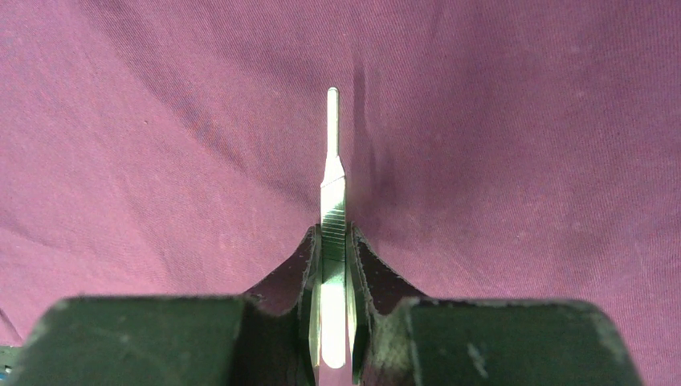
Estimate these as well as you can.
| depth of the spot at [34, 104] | 158 millimetres |
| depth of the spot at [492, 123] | 117 millimetres |
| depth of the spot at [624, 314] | 143 millimetres |
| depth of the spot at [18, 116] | 164 millimetres |
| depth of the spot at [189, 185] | 161 millimetres |
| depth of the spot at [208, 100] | 137 millimetres |
